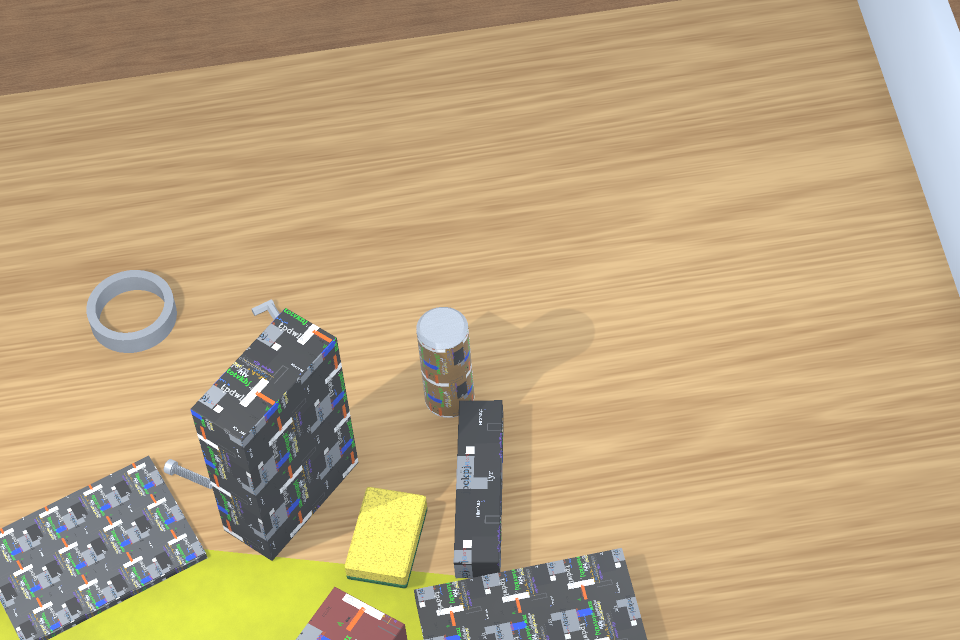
viewer distance to the bolt at (186, 473): 228 centimetres
depth to the can at (445, 360): 223 centimetres
measured depth of pixel (720, 138): 253 centimetres
line length the box at (277, 433) to pixel (228, 223): 46 centimetres
distance camera to the box at (277, 433): 209 centimetres
camera range to pixel (440, 617): 215 centimetres
pixel (400, 405) vs pixel (364, 638) farther: pixel (400, 405)
more distant of pixel (228, 223) / pixel (338, 618): pixel (228, 223)
